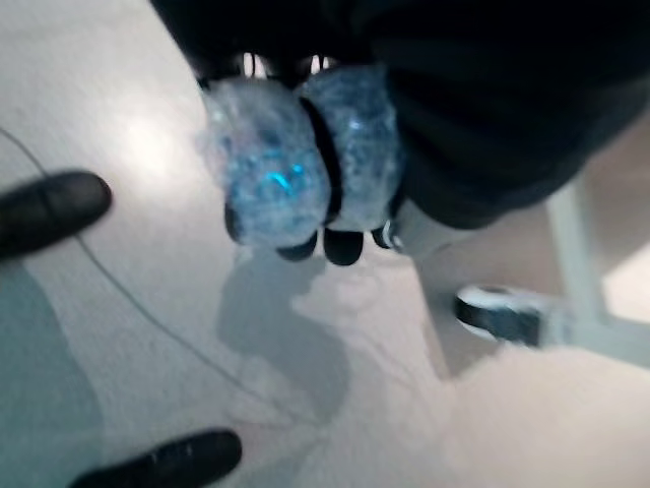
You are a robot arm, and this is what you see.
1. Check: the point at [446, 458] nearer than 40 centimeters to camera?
no
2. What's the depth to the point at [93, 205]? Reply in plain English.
By my estimate, the point at [93, 205] is 34.9 centimeters from the camera.
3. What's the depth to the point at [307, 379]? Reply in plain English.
Looking through the camera, the point at [307, 379] is about 45.2 centimeters away.
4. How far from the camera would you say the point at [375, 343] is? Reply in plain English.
The point at [375, 343] has a depth from the camera of 48.3 centimeters.
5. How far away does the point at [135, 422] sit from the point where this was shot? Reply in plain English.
Measured from the camera, the point at [135, 422] is 38.4 centimeters away.
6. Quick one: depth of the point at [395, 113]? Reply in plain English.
The point at [395, 113] lies at roughly 7.8 centimeters from the camera.
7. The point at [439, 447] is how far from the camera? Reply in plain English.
The distance between the lens and the point at [439, 447] is 53.4 centimeters.
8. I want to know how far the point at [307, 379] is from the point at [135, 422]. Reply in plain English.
The Euclidean distance from the point at [307, 379] to the point at [135, 422] measures 21.3 centimeters.
